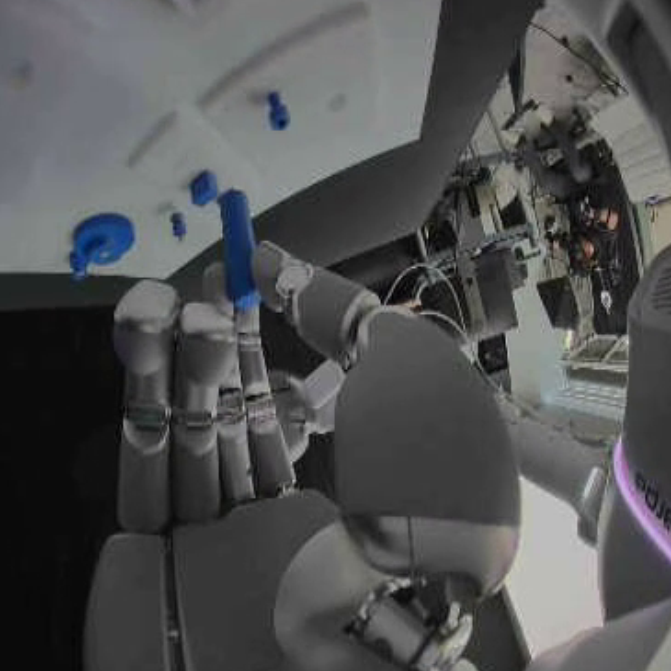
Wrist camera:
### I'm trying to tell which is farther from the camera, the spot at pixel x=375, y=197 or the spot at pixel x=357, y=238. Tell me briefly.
The spot at pixel x=357, y=238 is the farther one.

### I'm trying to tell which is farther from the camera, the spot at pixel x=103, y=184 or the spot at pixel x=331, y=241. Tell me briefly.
The spot at pixel x=331, y=241 is the farther one.

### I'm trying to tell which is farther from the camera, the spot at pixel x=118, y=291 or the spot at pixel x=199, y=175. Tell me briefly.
The spot at pixel x=118, y=291 is the farther one.

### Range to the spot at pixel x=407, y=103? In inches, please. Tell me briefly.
It's 7.3 inches away.

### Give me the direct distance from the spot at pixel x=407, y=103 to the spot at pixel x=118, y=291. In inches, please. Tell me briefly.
~17.0 inches

